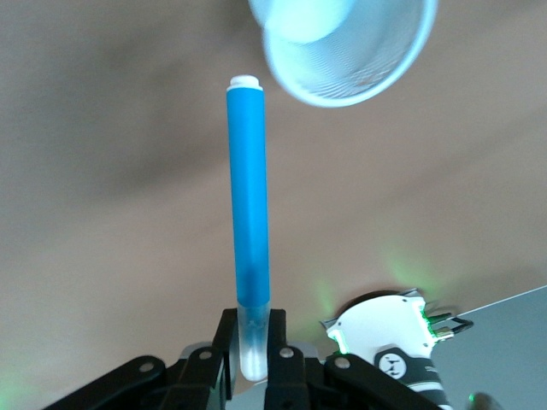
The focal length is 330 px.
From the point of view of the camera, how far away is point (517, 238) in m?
0.536

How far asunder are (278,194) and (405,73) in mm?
176

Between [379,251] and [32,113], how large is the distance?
17.45 inches

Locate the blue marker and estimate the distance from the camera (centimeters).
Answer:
(249, 213), 13.2 centimeters

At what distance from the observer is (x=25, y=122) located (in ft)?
0.888

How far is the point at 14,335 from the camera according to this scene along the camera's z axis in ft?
1.575

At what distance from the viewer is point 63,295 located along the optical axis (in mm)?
435

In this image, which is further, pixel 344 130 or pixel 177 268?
pixel 177 268

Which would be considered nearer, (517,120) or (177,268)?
(517,120)

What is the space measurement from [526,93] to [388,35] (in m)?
0.230

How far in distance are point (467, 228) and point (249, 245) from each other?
0.464 metres

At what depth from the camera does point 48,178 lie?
1.020 feet

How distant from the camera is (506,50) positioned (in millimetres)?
301

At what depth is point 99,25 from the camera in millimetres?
233

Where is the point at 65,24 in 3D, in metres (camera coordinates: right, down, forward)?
(-0.147, -0.127, 0.229)

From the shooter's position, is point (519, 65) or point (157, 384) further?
point (519, 65)

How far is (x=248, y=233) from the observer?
13.4 cm

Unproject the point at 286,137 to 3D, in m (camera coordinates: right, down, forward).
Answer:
(0.011, -0.068, 0.326)

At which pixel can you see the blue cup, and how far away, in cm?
[346, 51], 23.7 cm
